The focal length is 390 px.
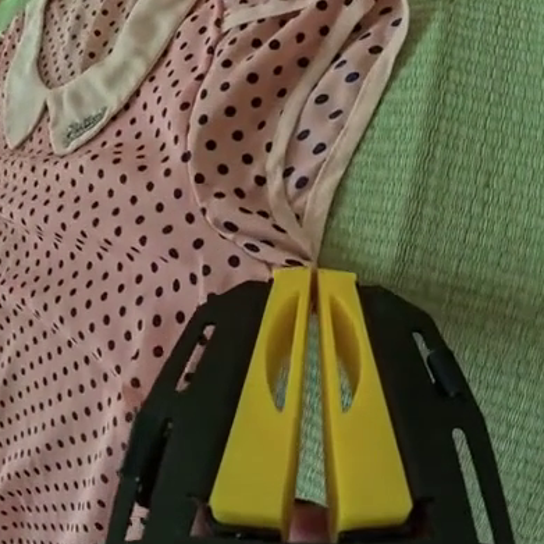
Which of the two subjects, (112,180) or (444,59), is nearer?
(444,59)

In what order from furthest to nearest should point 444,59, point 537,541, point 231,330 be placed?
point 444,59 → point 537,541 → point 231,330

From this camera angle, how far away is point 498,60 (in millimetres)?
157

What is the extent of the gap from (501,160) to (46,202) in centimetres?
32.7

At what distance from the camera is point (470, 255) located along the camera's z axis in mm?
159

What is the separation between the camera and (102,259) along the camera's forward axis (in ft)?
0.85

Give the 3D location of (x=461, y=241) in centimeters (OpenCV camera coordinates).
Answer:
(8.5, -1.4, 16.2)

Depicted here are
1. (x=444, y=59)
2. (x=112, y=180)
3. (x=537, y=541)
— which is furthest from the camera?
(x=112, y=180)

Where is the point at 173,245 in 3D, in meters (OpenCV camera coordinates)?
(-0.058, -0.016, 0.225)

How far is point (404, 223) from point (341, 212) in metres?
0.03

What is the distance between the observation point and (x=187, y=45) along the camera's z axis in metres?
0.24

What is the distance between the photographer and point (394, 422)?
7.2 centimetres

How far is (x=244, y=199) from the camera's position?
205mm

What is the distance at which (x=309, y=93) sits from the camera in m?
0.20

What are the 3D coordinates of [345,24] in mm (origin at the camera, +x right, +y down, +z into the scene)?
(38, -136, 187)

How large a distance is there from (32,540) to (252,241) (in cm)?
35.6

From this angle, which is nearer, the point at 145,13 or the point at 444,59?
the point at 444,59

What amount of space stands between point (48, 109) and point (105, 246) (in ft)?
0.61

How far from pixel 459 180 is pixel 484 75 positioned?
2.26 inches

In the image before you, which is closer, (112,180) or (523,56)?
(523,56)

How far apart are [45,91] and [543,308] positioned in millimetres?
435

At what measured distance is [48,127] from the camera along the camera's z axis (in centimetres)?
32.2

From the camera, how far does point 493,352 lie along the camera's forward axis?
0.15 meters
